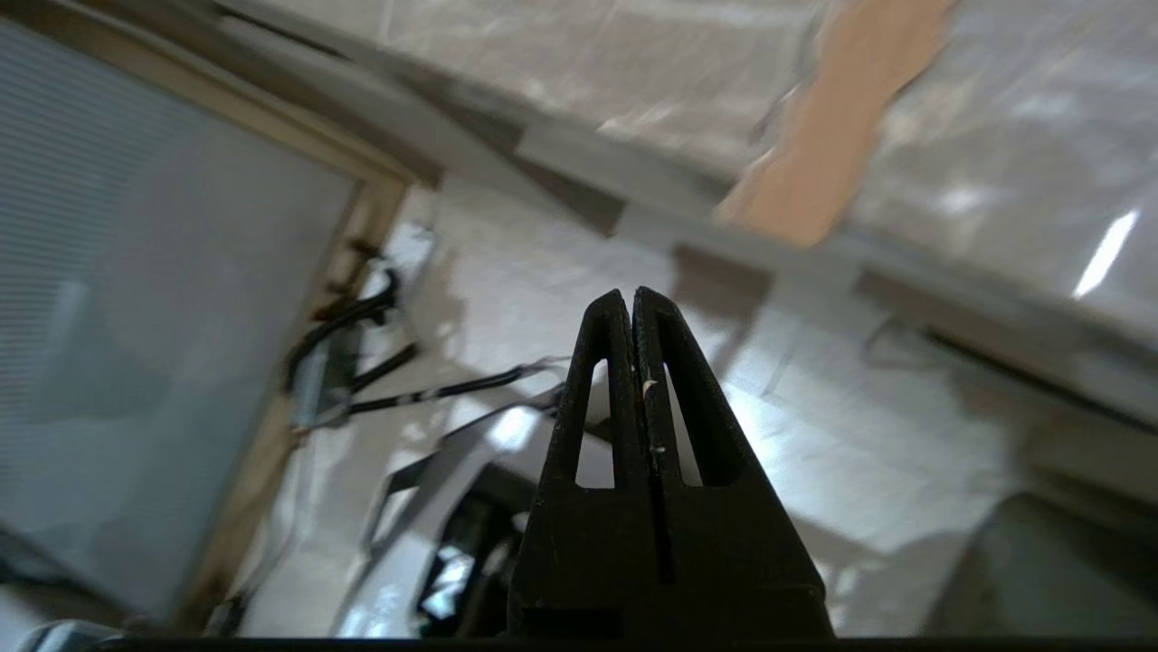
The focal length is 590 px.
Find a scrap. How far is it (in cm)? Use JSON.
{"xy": [841, 128], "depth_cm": 16.1}
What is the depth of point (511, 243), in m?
1.17
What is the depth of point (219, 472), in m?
1.24
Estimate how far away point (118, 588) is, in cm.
116.9
